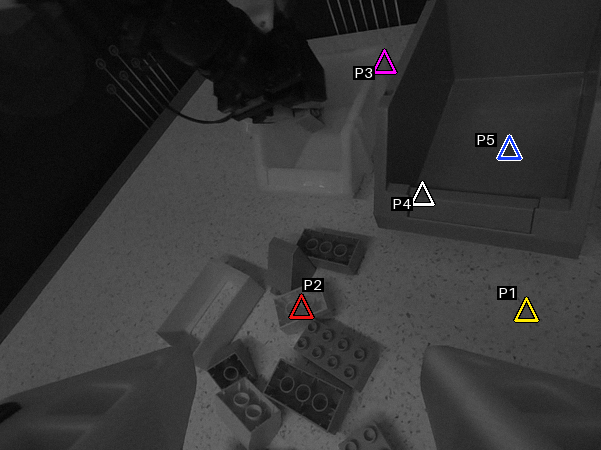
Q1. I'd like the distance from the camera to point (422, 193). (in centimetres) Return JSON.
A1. {"estimate_cm": 30.2}

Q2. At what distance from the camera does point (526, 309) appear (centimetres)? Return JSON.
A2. {"estimate_cm": 27.8}

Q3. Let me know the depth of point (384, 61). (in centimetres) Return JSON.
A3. {"estimate_cm": 41.3}

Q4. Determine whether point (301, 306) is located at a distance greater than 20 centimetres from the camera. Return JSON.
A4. {"estimate": true}

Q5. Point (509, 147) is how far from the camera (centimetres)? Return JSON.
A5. {"estimate_cm": 36.0}

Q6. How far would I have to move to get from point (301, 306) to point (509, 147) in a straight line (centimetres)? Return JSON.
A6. {"estimate_cm": 25.5}

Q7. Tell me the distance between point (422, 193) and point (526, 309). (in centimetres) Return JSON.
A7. {"estimate_cm": 11.9}

